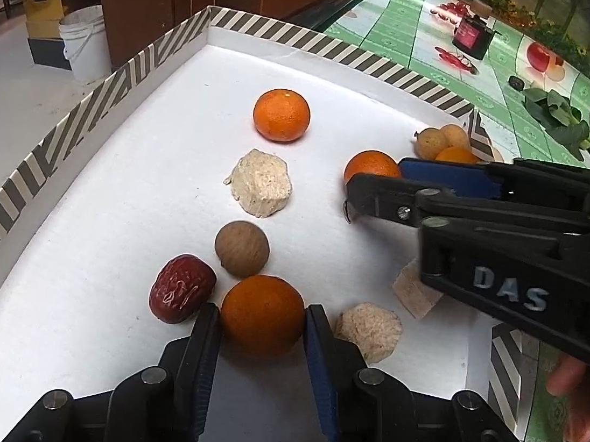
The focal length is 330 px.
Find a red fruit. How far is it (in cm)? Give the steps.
Location: (184, 284)
Edge pixels: (158, 318), (202, 261)
Size in the image = sqrt((202 - 158)^2 + (318 - 261)^2) = 72 px
Actual size ≈ 2.8 cm
Depth = focal length * actual size / size in the image = 330 * 2.8 / 72 = 12.8 cm
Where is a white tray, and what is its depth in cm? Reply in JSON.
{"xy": [37, 303], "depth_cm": 11.7}
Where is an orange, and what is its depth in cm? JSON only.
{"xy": [280, 114], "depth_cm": 17.0}
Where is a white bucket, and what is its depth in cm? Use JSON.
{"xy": [82, 29], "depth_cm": 125.1}
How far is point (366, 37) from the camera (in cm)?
33.2
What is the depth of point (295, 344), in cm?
12.9
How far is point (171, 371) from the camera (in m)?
0.082
